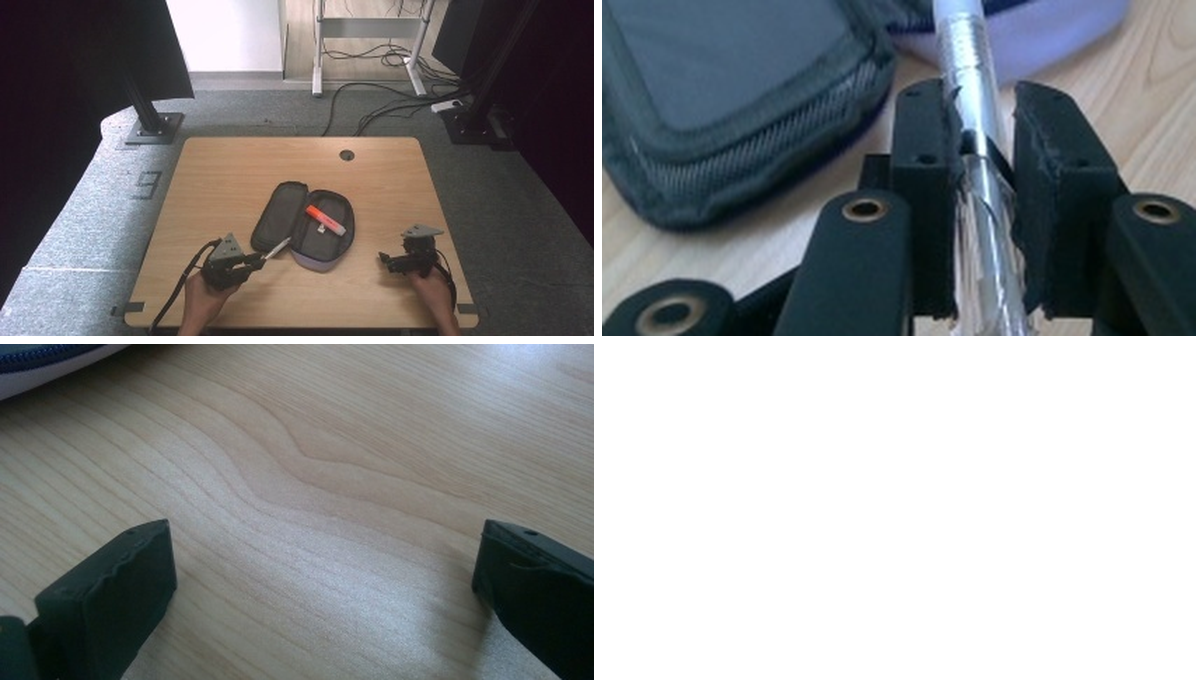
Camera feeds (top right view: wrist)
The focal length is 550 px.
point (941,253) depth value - 8.8 cm.
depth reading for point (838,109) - 18.6 cm.
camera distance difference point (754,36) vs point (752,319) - 12.9 cm.
